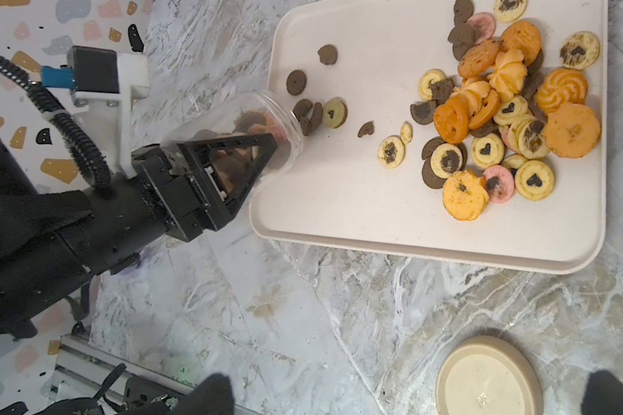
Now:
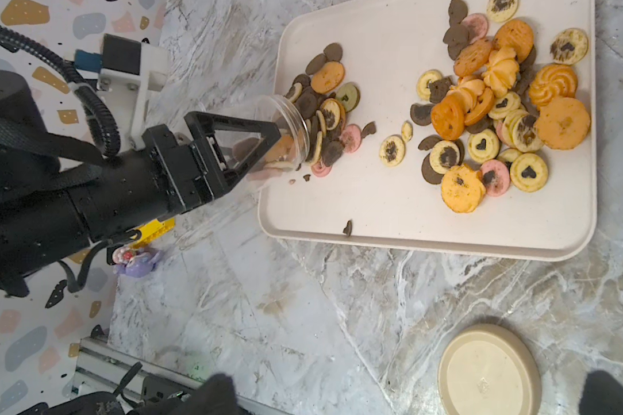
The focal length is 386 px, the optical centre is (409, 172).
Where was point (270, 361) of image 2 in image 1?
[259, 367]
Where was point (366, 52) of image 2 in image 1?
[366, 48]
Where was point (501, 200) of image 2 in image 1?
[505, 208]
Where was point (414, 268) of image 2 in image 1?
[412, 275]
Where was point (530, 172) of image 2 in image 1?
[536, 180]
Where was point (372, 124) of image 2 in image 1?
[370, 124]
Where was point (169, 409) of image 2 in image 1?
[159, 413]
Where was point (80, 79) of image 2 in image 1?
moved
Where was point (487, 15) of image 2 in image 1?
[494, 14]
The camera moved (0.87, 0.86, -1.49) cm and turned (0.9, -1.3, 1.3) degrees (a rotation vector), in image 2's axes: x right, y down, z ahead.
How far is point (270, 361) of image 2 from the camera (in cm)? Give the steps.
In image 1: (259, 367)
Lens distortion: small, but non-square pixels can throw off triangulation
Depth by eye ≈ 44.5 cm
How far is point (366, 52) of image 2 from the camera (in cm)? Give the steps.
In image 1: (366, 48)
Lens distortion: small, but non-square pixels can throw off triangulation
Depth by eye ≈ 45.3 cm
